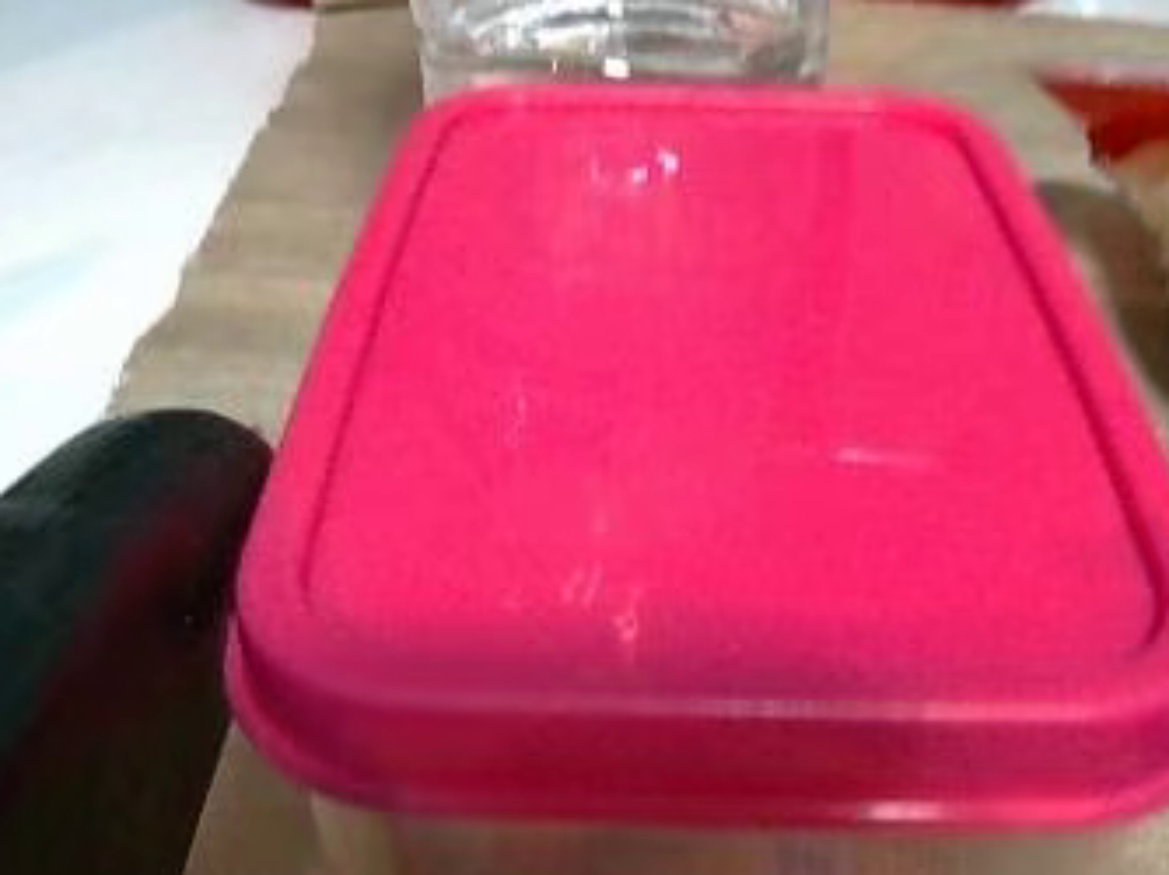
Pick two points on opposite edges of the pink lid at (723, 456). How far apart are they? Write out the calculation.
Real size ≈ 6.0 cm
Endpoints: (281, 456), (1160, 456)
Size in pixels = 1160 - 281 = 879 px
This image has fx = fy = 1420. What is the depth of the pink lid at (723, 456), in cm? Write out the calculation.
Depth = focal length × real size / size in pixels = 1420 × 6.0 / 879 = 9.7 cm
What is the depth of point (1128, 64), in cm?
33.9
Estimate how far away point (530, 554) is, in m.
0.089
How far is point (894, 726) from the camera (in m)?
0.079
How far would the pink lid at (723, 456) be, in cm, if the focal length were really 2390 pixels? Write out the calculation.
Depth = focal length × real size / size in pixels = 2390 × 6.0 / 879 = 16.3 cm
